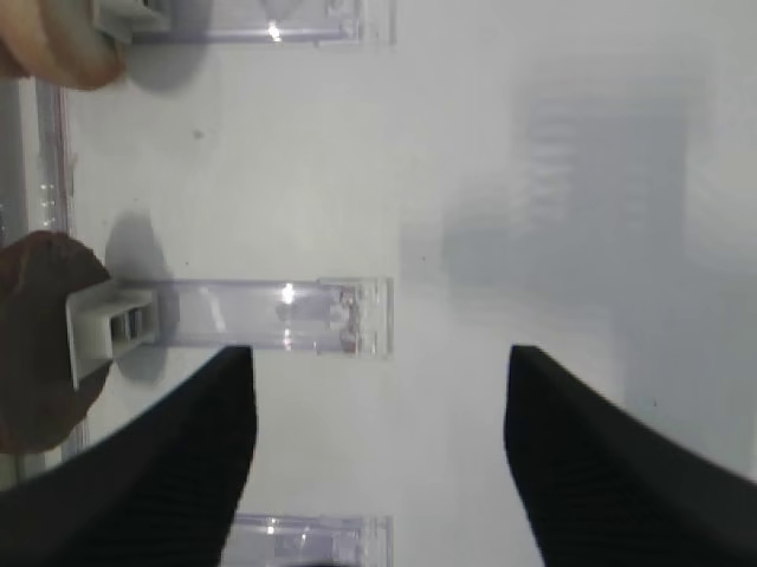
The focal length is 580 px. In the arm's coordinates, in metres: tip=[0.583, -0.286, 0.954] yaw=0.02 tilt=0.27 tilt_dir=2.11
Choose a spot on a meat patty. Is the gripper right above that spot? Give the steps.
Meat patty: at (41, 341)
Spot straight below the gripper: (423, 268)
Offset right in the image: about -0.156 m
Offset up in the image: about -0.025 m
Image right, in the arm's axes = (cos(yaw), sin(yaw)) = (cos(0.02), sin(0.02)) = (1.000, 0.020)
Image up, in the arm's axes = (-sin(yaw), cos(yaw)) = (-0.020, 1.000)
Move = offset right * image right + offset up * image up = -0.156 * (1.000, 0.020) + (-0.025) * (-0.020, 1.000) = (-0.155, -0.028) m
Goal = tip + move = (0.583, -0.286) + (-0.155, -0.028) = (0.428, -0.314) m
Length of the move = sqrt((-0.155)^2 + (-0.028)^2) = 0.158 m
Lined up (within 0.02 m)? 0.158 >= 0.02, so no
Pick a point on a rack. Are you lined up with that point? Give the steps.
Rack: at (273, 317)
Spot straight below the gripper: (423, 268)
Offset right in the image: about -0.077 m
Offset up in the image: about -0.026 m
Image right, in the arm's axes = (cos(yaw), sin(yaw)) = (cos(0.02), sin(0.02)) = (1.000, 0.020)
Image up, in the arm's axes = (-sin(yaw), cos(yaw)) = (-0.020, 1.000)
Move = offset right * image right + offset up * image up = -0.077 * (1.000, 0.020) + (-0.026) * (-0.020, 1.000) = (-0.076, -0.028) m
Goal = tip + move = (0.583, -0.286) + (-0.076, -0.028) = (0.507, -0.314) m
Length of the move = sqrt((-0.076)^2 + (-0.028)^2) = 0.081 m
Lined up (within 0.02 m)? 0.081 >= 0.02, so no
